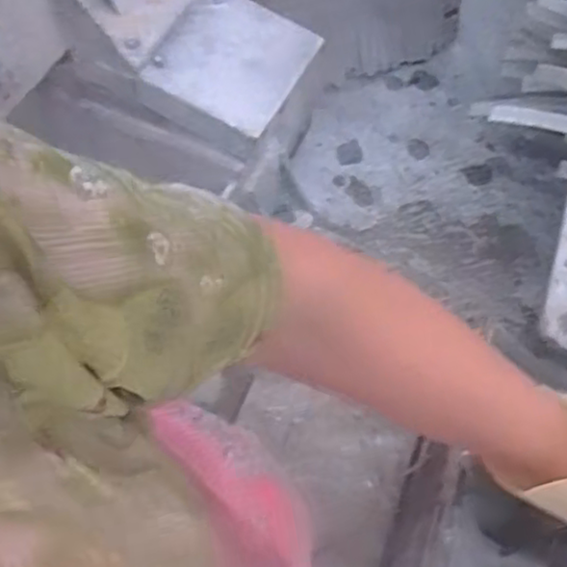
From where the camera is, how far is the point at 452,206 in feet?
4.96

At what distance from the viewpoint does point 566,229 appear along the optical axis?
1.19 m

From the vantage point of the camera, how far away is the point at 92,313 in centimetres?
20.7

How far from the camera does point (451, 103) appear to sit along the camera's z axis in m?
1.65

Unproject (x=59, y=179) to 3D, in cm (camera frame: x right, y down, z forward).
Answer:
(-6.5, -3.2, 21.2)

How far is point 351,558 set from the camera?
118.2 centimetres

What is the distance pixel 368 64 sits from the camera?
64.48 inches

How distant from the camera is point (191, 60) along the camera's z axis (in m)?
1.20

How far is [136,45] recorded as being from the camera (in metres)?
1.16

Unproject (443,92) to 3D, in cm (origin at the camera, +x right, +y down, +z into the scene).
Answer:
(39.2, -46.9, 165.9)

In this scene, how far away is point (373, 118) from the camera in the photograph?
165.5 cm

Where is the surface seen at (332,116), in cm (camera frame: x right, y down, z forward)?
(11.6, -38.9, 159.5)
